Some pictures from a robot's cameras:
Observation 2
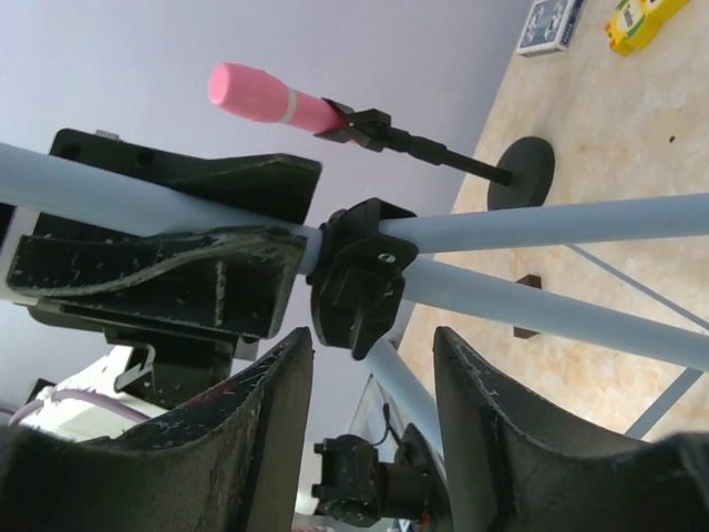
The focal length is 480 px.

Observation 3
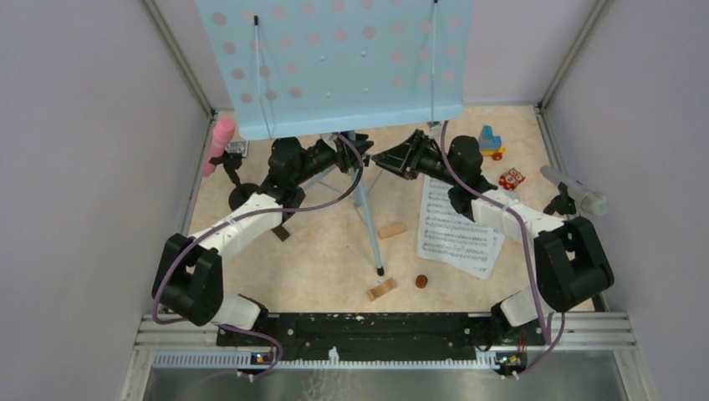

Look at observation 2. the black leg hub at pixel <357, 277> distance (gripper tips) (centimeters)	2.3
